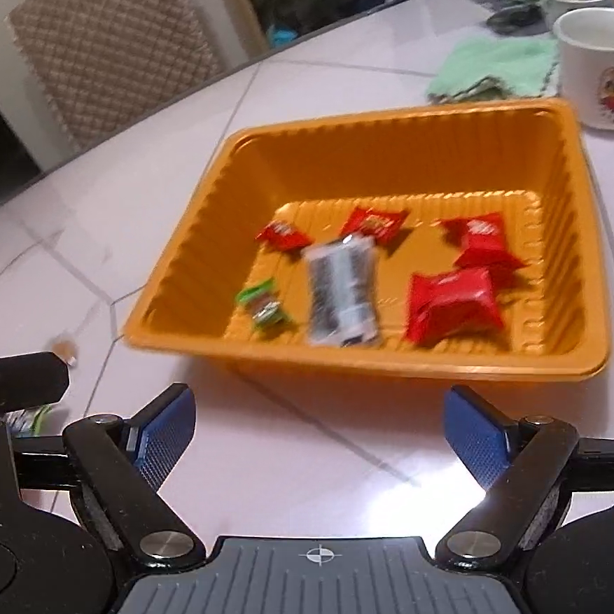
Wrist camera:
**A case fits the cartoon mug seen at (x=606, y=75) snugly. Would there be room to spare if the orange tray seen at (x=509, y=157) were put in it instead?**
No

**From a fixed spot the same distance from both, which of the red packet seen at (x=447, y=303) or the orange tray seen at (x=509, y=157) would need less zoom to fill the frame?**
The orange tray

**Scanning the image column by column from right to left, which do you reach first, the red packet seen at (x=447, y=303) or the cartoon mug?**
The cartoon mug

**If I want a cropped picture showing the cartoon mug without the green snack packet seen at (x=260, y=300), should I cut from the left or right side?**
Left

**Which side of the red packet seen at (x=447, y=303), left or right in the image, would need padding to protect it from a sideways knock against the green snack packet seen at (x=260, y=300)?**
Left

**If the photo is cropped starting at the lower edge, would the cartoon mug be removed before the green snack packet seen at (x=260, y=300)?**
No

